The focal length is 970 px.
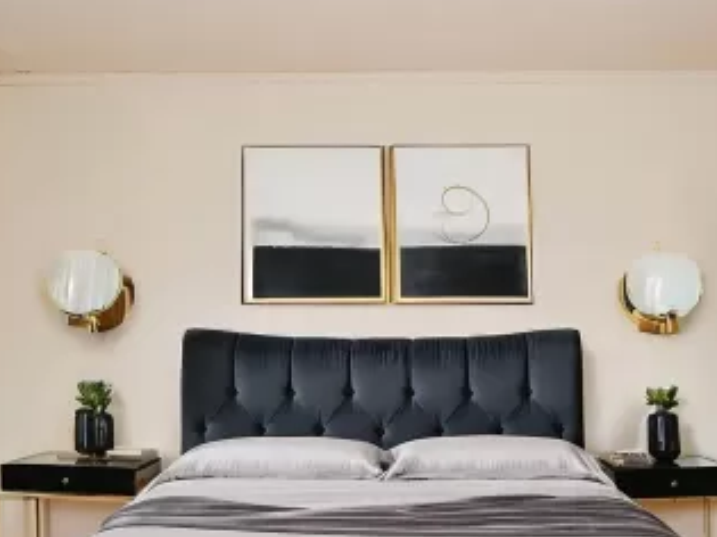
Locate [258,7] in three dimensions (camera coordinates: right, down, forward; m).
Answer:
(-0.40, -1.05, 3.93)

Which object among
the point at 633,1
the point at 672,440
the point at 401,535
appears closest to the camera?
the point at 401,535

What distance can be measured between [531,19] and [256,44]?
1261mm

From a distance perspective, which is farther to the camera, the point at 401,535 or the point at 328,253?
the point at 328,253

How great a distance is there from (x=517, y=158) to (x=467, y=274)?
0.65 metres

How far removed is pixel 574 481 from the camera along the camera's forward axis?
3.81 m

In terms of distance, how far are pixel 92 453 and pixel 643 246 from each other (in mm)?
2926

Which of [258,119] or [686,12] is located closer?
[686,12]

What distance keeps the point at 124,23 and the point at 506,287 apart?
87.0 inches

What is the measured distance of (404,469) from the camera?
4044 millimetres

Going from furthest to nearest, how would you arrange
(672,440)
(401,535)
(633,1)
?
(672,440) > (633,1) > (401,535)

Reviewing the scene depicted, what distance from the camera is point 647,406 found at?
484 centimetres

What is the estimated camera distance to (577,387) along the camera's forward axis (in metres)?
4.63

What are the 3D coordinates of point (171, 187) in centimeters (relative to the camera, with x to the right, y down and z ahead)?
(-95, -42, 504)

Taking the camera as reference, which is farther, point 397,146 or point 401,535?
point 397,146

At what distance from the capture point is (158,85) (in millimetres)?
5073

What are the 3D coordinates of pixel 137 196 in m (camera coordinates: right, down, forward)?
(-1.13, -0.37, 5.06)

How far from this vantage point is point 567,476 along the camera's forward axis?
390cm

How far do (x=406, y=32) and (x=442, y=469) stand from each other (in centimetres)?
189

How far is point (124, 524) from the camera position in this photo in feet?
10.4

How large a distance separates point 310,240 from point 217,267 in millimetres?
500

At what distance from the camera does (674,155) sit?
496 cm

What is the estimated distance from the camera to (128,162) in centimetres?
507
